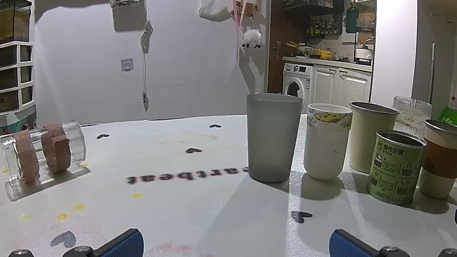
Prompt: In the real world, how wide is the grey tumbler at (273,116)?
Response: Probably around 7 centimetres.

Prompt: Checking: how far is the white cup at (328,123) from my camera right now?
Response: I'd say 36 centimetres.

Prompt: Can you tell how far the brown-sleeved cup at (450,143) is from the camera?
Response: Maybe 30 centimetres.

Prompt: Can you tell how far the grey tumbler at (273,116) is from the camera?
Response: Roughly 35 centimetres from the viewpoint.

